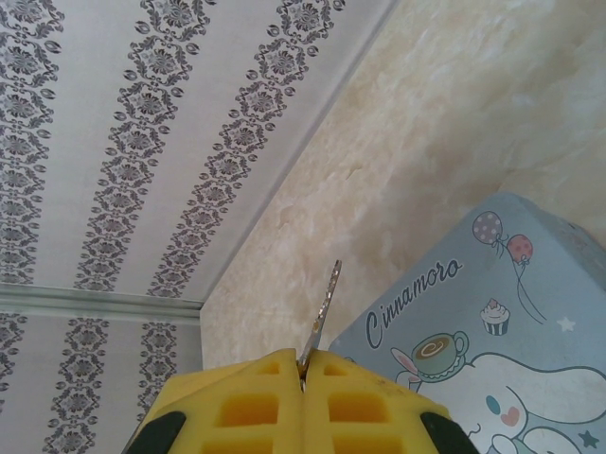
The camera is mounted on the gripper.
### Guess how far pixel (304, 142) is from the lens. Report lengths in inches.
About 21.3 in from the camera.

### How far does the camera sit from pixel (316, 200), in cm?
Roughly 47.3 cm from the viewpoint.

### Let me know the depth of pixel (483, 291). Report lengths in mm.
182 mm, roughly.

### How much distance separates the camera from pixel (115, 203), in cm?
Looks like 58.4 cm.

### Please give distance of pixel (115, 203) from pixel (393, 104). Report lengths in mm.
Around 446 mm, point to point.

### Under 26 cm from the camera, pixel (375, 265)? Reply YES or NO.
NO

